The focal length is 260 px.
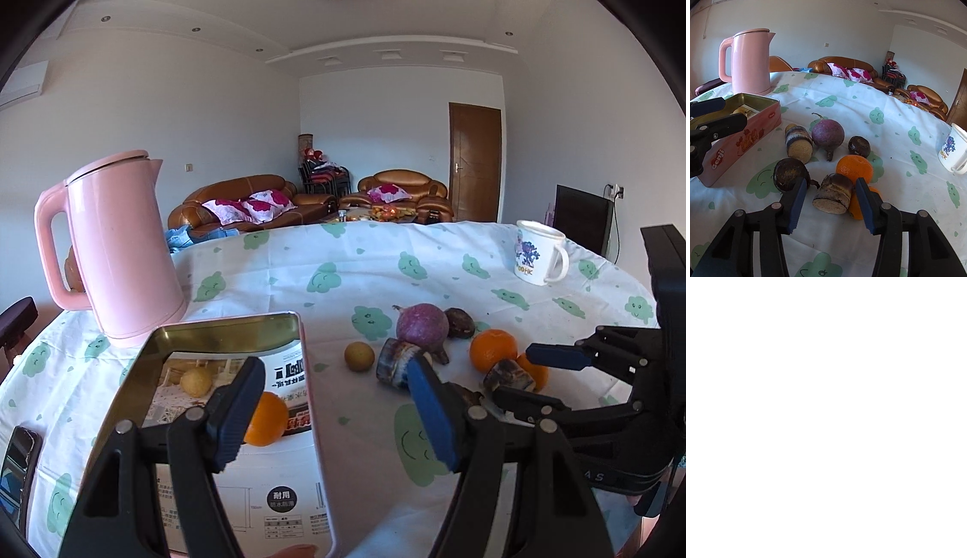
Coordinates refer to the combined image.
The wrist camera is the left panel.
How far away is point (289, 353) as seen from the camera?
0.24 meters

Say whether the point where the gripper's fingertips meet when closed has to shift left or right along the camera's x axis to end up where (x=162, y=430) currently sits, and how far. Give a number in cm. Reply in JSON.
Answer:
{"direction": "left", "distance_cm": 5.8}

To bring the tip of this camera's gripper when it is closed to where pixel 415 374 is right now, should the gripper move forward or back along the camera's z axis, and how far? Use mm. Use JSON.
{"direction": "back", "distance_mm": 23}

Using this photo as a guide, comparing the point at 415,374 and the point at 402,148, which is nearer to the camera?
the point at 415,374

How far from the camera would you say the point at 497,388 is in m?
0.14

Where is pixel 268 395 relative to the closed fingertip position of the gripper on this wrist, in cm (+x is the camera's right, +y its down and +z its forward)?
(-4.5, 3.4, 3.3)

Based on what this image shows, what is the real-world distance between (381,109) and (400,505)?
4691 mm

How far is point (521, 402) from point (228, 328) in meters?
0.24

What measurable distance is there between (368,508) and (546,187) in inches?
128.83

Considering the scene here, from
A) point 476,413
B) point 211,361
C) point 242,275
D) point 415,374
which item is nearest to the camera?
point 476,413

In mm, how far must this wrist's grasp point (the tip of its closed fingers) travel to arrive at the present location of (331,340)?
137

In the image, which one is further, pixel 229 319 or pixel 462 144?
pixel 462 144

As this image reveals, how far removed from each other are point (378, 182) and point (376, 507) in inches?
160.19

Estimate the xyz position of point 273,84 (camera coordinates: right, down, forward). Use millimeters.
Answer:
(-998, -3324, 3099)

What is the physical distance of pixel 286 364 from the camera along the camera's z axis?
0.747 feet

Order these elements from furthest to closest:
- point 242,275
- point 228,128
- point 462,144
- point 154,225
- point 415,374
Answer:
point 462,144 → point 228,128 → point 242,275 → point 154,225 → point 415,374

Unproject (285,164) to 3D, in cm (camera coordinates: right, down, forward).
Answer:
(-81.8, -213.0, 391.3)

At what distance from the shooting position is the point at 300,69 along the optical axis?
3.23 meters

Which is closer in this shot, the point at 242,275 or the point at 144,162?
the point at 144,162

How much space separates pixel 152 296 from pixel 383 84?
471.3 cm

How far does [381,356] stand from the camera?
7.84 inches

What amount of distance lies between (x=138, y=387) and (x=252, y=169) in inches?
146.39

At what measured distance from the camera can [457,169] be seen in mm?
3585

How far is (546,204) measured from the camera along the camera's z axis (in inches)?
81.84

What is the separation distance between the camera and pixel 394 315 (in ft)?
0.99

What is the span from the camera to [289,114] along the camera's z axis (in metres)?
3.69

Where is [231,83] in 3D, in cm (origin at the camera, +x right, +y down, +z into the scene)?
(-135.9, -275.0, 239.8)
